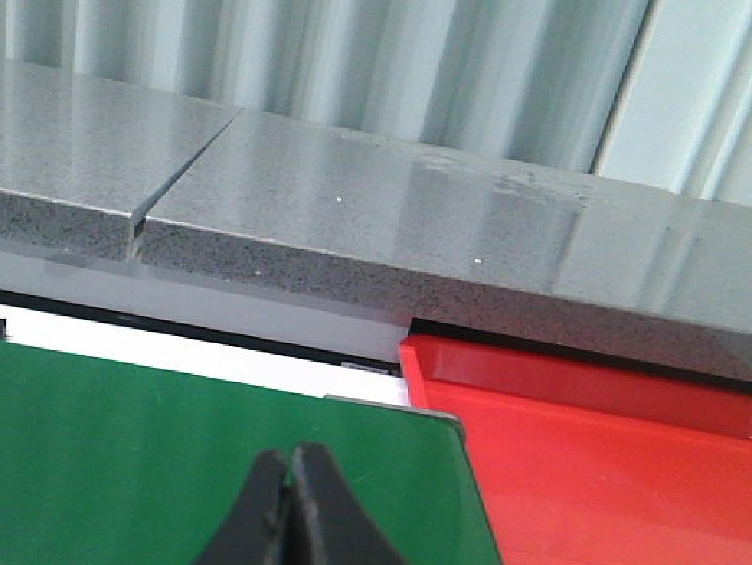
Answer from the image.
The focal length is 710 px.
Measured against the claw, the red tray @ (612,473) lies right.
Depth-wise, along the approach, the red tray lies in front of the fingers by 325 millimetres.
